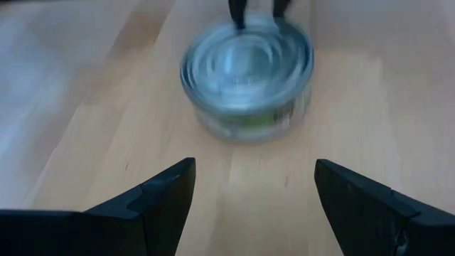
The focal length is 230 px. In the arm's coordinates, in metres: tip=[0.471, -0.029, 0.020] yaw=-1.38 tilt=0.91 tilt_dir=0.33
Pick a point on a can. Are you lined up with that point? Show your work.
Can: pixel (247, 68)
Going straight down, the gripper lands at: (255, 188)
Gap right in the image ~ 0.000 m
Gap up in the image ~ 0.065 m
Image right, in the arm's axes = (cos(yaw), sin(yaw)) = (cos(-1.38), sin(-1.38)) = (0.190, -0.982)
Image up, in the arm's axes = (-sin(yaw), cos(yaw)) = (0.982, 0.190)
Move = gap right * image right + gap up * image up = 0.000 * (0.190, -0.982) + 0.065 * (0.982, 0.190) = (0.064, 0.012) m
New position = tip + move = (0.471, -0.029) + (0.064, 0.012) = (0.535, -0.017) m
Length of the move = sqrt(0.064**2 + 0.012**2) = 0.065 m
Lined up (within 0.02 m)? 0.065 >= 0.02, so no
